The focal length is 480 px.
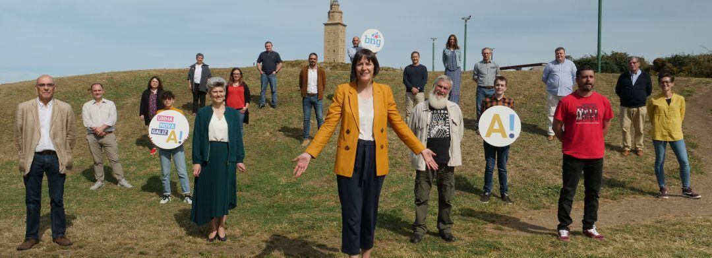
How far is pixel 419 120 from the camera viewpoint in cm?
631

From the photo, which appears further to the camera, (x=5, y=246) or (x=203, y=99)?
(x=203, y=99)

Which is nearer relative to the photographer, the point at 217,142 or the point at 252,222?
the point at 217,142

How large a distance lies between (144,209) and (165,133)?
4.81 ft

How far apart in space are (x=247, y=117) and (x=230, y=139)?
6046 millimetres

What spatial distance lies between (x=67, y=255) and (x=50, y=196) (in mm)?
1010

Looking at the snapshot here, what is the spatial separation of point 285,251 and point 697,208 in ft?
23.6

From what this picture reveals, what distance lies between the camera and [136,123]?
57.0 ft

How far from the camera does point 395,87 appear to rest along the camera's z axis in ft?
70.3

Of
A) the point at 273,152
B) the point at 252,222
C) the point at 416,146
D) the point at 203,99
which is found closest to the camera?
the point at 416,146

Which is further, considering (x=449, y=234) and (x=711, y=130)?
(x=711, y=130)

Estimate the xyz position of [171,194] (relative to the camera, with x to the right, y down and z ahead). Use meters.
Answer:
(-3.80, 1.35, 9.85)

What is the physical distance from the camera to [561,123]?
20.7 feet

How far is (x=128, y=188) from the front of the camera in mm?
10492

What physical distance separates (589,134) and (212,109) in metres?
4.86

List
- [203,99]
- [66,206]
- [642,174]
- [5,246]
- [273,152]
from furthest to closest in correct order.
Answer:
[203,99] > [273,152] > [642,174] > [66,206] > [5,246]

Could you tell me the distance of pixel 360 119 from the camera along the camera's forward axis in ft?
14.5

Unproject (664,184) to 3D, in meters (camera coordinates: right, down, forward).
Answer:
(6.18, 1.11, 9.56)

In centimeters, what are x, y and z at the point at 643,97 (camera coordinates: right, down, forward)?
(724, -80, 1202)

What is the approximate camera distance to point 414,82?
1291 cm

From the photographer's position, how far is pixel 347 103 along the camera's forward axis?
4414 millimetres

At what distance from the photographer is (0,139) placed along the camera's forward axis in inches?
658

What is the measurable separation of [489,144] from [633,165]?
193 inches
